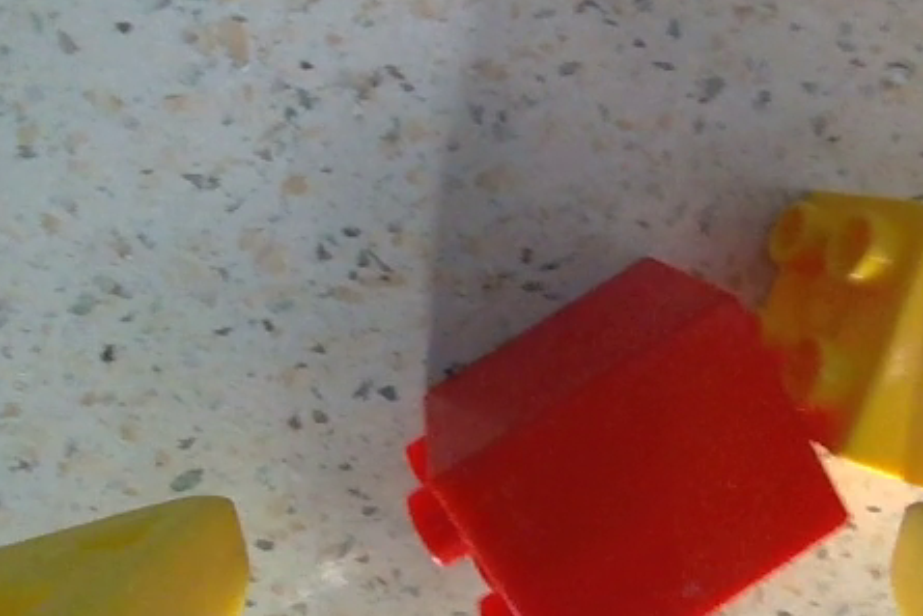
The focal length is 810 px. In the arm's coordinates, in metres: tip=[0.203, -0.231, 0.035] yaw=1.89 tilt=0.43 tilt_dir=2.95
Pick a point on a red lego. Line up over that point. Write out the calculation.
Red lego: at (623, 469)
Where the gripper would land: (566, 542)
Gap right in the picture ≈ 0.005 m
Gap up in the picture ≈ 0.010 m
Picture right, in the arm's axes = (cos(yaw), sin(yaw)) = (cos(1.89), sin(1.89)) = (-0.314, 0.949)
Picture up, in the arm's axes = (-sin(yaw), cos(yaw)) = (-0.949, -0.314)
Move = gap right × picture right + gap up × picture up = 0.005 × (-0.314, 0.949) + 0.010 × (-0.949, -0.314) = (-0.011, 0.002) m
Target = tip + move = (0.203, -0.231) + (-0.011, 0.002) = (0.192, -0.229) m
Distance to move = √((-0.011)² + 0.002²) = 0.011 m
Lined up to begin with (within 0.02 m)? 0.011 < 0.02, so yes
